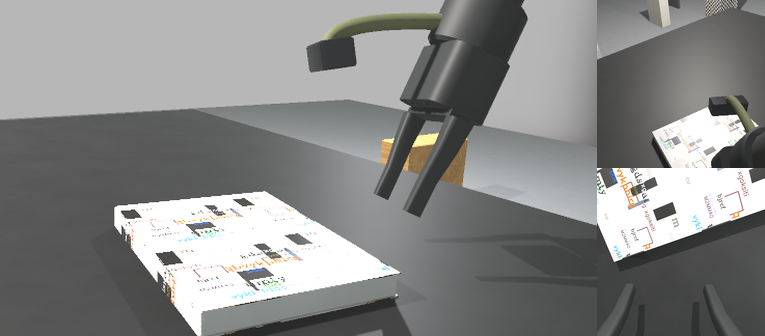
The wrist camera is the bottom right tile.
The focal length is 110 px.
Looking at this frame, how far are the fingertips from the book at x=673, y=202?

10.0 cm

